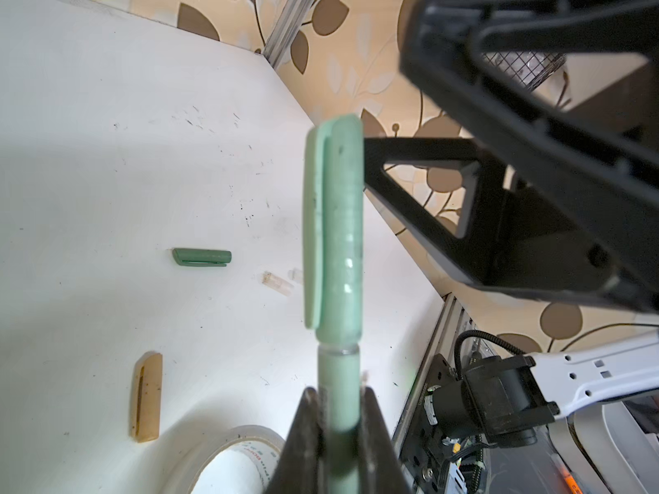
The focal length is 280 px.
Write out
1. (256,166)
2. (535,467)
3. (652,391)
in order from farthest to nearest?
(535,467)
(256,166)
(652,391)

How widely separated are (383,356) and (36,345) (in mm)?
359

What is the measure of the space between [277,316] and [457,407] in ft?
0.836

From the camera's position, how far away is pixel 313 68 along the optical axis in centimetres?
69.7

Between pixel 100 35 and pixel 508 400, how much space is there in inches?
26.60

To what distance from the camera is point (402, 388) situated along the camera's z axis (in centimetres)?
39.2

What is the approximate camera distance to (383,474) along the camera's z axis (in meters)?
0.060

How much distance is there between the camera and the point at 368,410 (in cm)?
7.9

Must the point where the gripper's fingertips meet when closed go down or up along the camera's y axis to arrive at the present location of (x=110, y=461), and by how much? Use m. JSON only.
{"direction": "down", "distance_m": 0.084}

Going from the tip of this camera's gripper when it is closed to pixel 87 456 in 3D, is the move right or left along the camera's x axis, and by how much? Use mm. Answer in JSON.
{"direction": "left", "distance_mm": 161}

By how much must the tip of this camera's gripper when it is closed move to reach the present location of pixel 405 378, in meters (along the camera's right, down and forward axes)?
(0.110, 0.132, 0.311)

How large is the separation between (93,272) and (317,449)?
10.21 inches

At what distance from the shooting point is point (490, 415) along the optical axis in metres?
0.306

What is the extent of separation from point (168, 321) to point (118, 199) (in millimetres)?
131

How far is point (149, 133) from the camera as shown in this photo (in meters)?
0.351

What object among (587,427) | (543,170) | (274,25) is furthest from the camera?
(274,25)

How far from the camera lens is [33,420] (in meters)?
0.181

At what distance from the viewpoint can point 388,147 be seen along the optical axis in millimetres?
117

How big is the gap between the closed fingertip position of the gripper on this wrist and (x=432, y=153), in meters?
0.103

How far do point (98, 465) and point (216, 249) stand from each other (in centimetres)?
18.5

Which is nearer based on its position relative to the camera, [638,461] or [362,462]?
[362,462]

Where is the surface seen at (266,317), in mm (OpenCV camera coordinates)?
(-71, 76, 318)

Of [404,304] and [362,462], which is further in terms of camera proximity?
[404,304]

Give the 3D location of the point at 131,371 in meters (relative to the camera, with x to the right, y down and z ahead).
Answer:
(-0.155, 0.092, 0.222)

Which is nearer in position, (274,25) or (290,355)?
(290,355)

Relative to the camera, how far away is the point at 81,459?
0.606 ft

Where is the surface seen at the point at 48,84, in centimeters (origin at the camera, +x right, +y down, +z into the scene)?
(-29.9, -16.2, 30.5)
